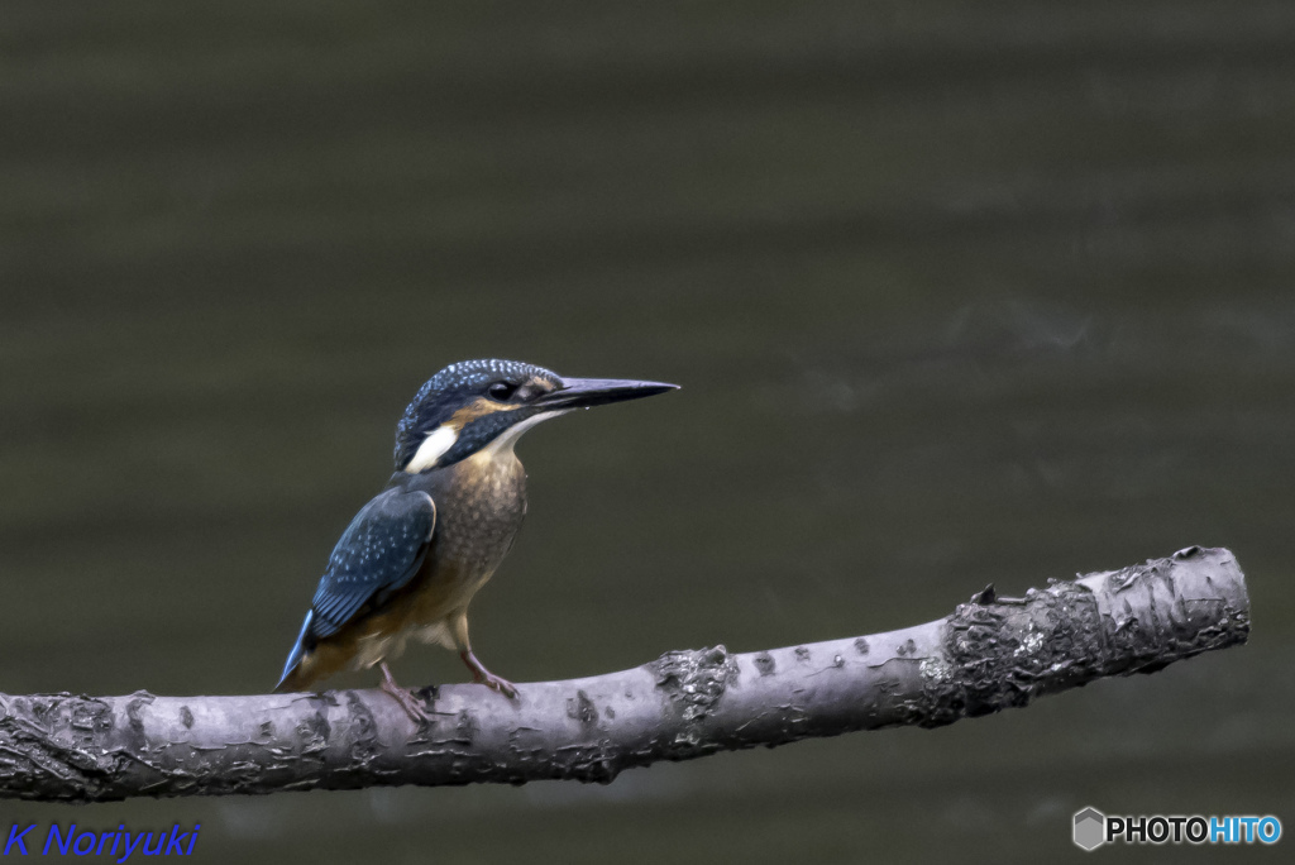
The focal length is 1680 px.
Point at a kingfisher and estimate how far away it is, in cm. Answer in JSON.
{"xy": [438, 522], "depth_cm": 48.9}
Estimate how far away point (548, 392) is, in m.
0.490
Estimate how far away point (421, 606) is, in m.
0.497
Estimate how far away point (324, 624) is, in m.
0.497
